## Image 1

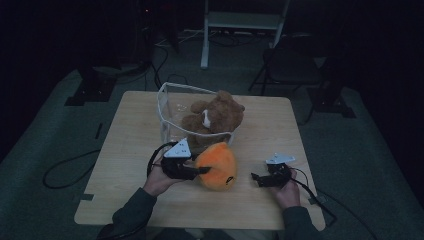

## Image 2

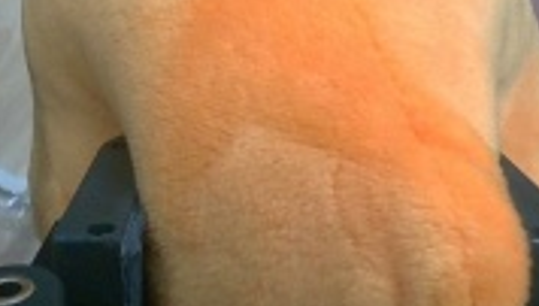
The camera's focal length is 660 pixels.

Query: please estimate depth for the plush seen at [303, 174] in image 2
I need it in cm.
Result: 7.6 centimeters
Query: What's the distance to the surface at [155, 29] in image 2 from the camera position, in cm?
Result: 8.4 centimeters
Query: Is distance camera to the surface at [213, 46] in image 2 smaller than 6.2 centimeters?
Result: no
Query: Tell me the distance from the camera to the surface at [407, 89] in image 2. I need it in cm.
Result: 7.9 centimeters
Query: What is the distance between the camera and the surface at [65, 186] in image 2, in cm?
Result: 11.8 centimeters
